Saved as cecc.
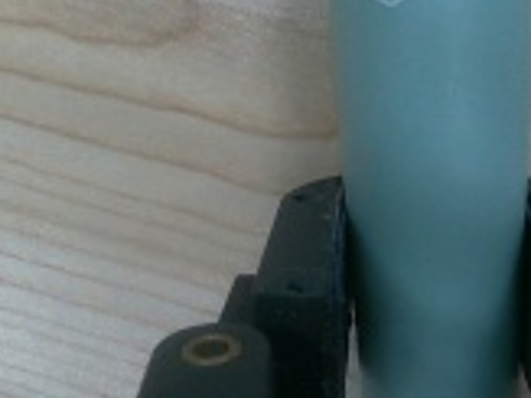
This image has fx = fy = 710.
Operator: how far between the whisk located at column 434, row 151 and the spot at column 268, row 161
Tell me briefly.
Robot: Around 3.7 centimeters.
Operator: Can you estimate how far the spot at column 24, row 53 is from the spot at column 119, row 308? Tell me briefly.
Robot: It comes to 4.0 centimeters.
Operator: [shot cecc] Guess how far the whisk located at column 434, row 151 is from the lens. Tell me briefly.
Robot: Estimated at 7.4 centimeters.
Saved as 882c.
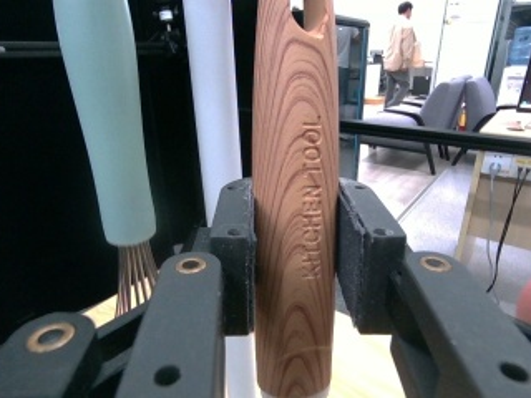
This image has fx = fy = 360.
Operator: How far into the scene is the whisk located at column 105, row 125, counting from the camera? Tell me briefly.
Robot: Roughly 13.6 centimeters.
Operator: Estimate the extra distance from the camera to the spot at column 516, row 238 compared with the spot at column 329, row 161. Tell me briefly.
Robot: About 121.3 centimeters.
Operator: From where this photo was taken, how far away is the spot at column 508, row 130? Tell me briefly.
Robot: I'd say 121.5 centimeters.
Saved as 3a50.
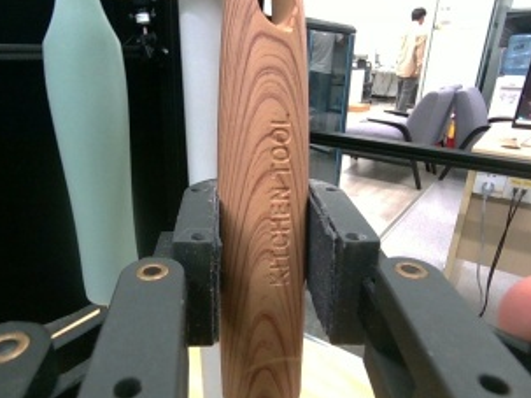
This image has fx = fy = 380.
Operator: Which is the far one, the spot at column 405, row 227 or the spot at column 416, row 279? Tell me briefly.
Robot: The spot at column 405, row 227, by depth.
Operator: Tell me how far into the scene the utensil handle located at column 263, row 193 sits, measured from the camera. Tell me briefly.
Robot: The camera is 9.1 centimeters from the utensil handle located at column 263, row 193.
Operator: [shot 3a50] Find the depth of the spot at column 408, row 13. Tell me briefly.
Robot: I'd estimate 424.6 centimeters.
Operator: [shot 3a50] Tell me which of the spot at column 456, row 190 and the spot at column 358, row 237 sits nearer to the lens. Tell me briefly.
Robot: The spot at column 358, row 237, I think.
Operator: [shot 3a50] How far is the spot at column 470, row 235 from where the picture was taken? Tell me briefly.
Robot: About 140.6 centimeters.
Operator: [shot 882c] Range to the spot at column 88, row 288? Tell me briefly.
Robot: Approximately 131.9 centimeters.
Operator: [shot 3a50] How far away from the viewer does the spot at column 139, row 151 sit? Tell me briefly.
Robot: The spot at column 139, row 151 sits about 141.1 centimeters away.
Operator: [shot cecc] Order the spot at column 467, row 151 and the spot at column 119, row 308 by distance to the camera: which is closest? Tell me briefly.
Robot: The spot at column 467, row 151 is the nearer one.
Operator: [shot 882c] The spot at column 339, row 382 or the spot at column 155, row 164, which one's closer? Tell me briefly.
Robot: The spot at column 339, row 382, by the look of it.
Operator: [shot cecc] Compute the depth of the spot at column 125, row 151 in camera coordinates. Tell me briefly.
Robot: 11.0 centimeters, roughly.
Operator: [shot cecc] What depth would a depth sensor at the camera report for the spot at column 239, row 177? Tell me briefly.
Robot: I'd say 10.8 centimeters.
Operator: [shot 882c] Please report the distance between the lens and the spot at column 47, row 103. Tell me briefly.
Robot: It's 104.3 centimeters away.
